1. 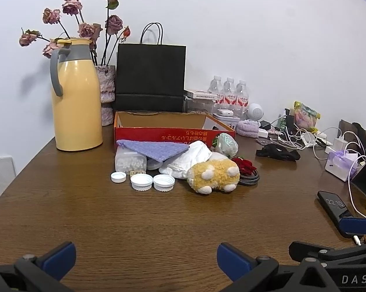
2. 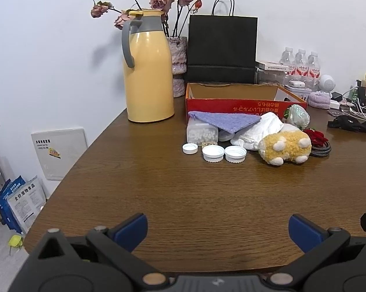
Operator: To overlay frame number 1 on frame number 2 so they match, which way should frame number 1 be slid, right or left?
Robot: Right
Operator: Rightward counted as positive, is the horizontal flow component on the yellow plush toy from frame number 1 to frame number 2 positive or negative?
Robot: Positive
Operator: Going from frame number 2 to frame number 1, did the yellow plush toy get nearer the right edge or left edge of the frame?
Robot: Left edge
